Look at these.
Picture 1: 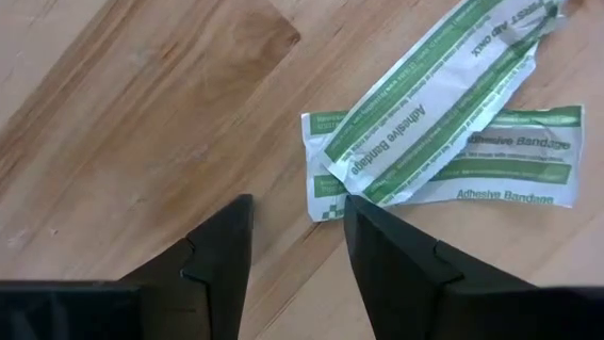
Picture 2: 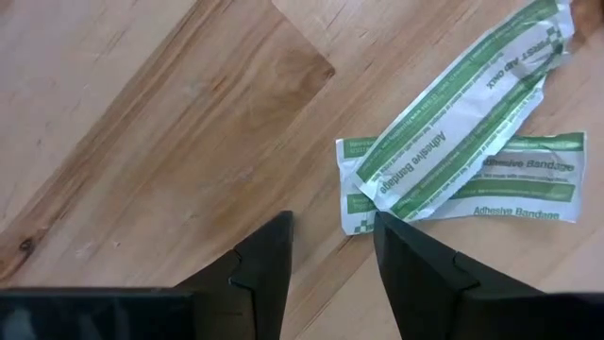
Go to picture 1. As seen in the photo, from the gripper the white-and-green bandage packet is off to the right.
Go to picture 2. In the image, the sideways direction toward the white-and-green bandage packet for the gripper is right.
